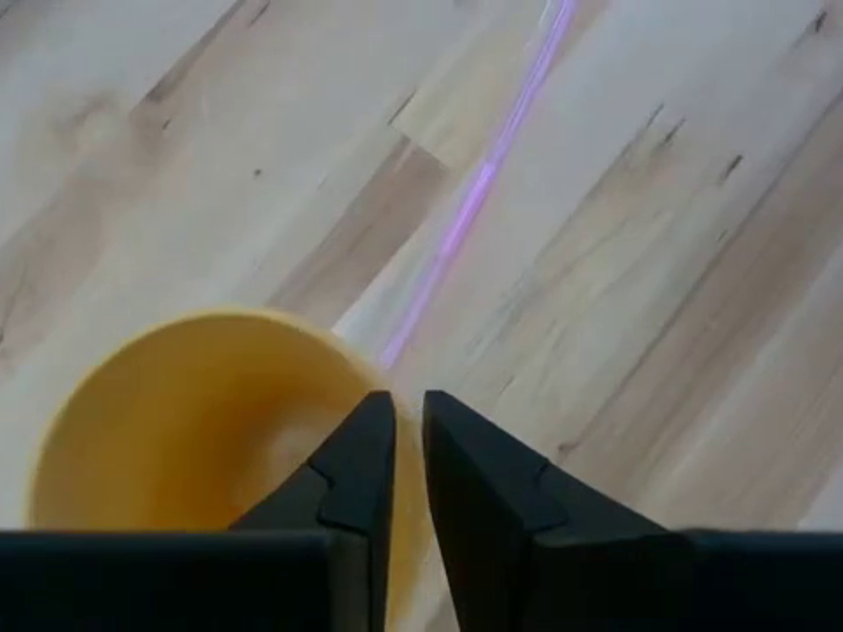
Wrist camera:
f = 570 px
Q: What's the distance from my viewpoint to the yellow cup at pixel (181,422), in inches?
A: About 6.1 in.
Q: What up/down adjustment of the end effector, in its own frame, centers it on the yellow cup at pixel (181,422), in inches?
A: Down 0.9 in.
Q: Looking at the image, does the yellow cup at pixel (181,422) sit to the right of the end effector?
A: No.
